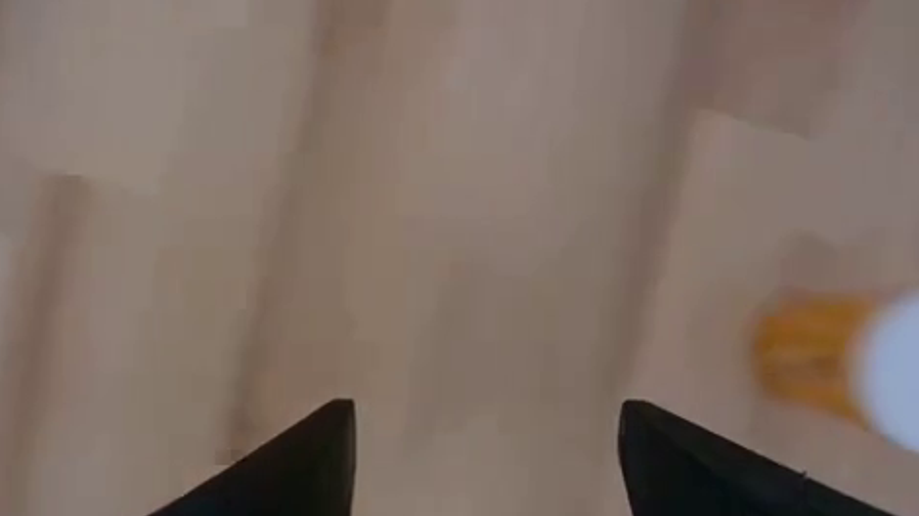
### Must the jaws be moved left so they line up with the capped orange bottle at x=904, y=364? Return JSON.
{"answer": false}

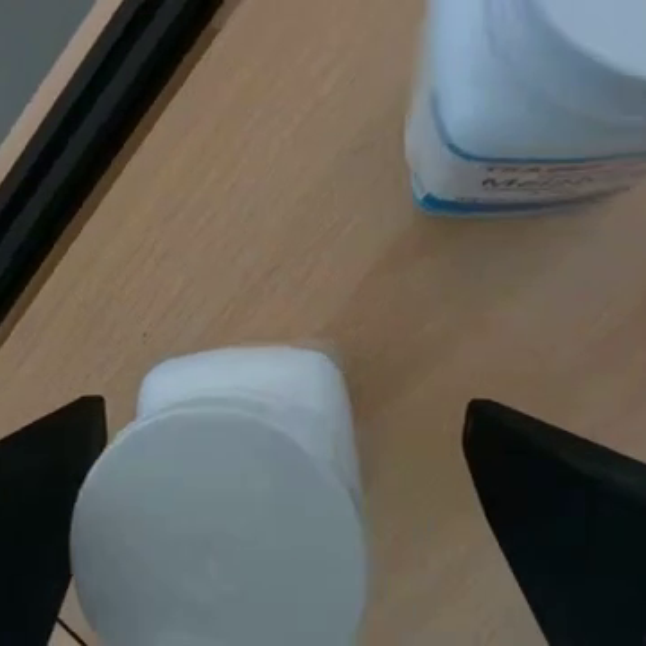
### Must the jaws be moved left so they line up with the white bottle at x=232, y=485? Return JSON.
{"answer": true}

